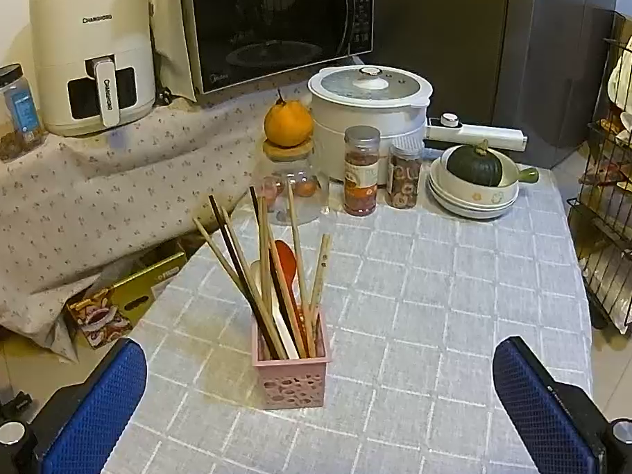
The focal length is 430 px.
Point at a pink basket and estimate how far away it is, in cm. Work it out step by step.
Location: (288, 383)
Edge pixels: (255, 368), (328, 357)
Span in the image = √((328 - 255)² + (368 - 357)²) = 74 px
Actual span ≈ 7.2 cm
Depth = focal length · actual span / span in the image = 430 · 7.2 / 74 = 41.8 cm
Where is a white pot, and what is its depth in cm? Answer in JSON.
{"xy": [385, 98], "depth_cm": 72.3}
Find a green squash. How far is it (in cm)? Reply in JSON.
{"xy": [474, 164], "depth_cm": 69.3}
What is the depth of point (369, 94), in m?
0.734
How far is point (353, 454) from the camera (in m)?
0.407
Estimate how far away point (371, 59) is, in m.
1.200
